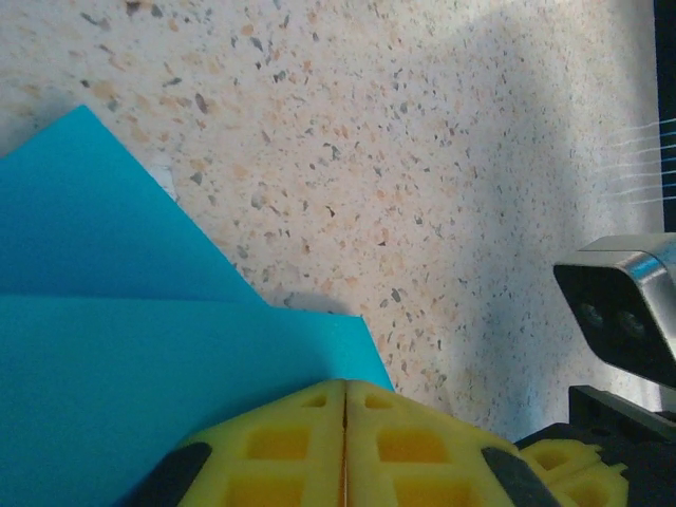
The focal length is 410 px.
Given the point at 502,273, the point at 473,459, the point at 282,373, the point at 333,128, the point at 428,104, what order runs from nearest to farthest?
1. the point at 473,459
2. the point at 282,373
3. the point at 333,128
4. the point at 428,104
5. the point at 502,273

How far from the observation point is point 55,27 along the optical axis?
0.207 ft

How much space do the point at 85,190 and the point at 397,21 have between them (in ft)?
0.351

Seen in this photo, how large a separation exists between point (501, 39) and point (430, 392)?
0.156m

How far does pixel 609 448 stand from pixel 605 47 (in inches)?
13.11

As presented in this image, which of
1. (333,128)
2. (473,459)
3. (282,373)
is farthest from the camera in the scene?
(333,128)

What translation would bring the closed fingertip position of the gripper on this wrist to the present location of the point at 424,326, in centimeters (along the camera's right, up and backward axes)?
(2.6, 1.1, -3.8)

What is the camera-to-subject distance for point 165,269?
0.231 feet

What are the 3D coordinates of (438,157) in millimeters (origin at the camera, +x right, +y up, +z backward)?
(35, 33, -141)

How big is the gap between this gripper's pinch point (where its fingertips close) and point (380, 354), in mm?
26

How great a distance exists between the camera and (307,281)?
0.098m

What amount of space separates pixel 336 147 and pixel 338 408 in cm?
6.3

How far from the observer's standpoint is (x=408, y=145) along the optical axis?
0.129 m

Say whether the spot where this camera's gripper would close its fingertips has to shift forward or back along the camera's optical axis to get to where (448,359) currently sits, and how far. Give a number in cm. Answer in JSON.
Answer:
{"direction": "forward", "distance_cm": 4.8}

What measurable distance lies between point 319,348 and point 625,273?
0.303 feet

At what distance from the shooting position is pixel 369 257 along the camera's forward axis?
114mm

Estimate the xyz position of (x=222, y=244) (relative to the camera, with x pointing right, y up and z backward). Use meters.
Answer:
(-0.023, 0.002, -0.082)

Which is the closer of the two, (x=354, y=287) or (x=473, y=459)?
(x=473, y=459)

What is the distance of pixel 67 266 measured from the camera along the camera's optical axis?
6.0 centimetres

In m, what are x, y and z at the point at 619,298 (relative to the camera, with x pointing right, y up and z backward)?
(0.086, -0.014, -0.125)

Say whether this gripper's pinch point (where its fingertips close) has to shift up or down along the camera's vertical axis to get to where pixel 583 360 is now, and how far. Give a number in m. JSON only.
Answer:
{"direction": "down", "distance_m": 0.033}

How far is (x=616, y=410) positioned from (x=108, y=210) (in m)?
0.174

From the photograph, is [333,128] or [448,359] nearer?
[333,128]

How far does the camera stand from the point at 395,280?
4.79 inches

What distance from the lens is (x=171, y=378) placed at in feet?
0.215

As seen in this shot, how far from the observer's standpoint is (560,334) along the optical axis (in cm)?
22.5

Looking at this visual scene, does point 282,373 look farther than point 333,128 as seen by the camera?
No
